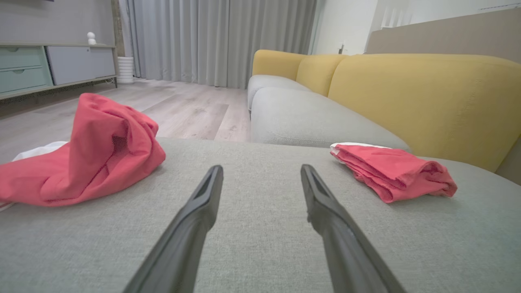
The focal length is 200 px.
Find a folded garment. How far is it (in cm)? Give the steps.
Pixel: (395, 170)
Endpoints: (351, 170), (455, 185)
Span in pixels = √((455 - 351)² + (185 - 170)²) = 105 px
Real span ≈ 15.8 cm
Depth = focal length · real span / span in pixels = 200 · 15.8 / 105 = 30.1 cm
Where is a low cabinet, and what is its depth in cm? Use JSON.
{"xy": [52, 65], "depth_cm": 156.3}
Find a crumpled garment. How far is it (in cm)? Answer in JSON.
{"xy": [89, 155], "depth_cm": 23.5}
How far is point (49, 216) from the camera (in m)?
0.210
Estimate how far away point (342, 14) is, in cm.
219.7
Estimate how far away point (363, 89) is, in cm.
113.9
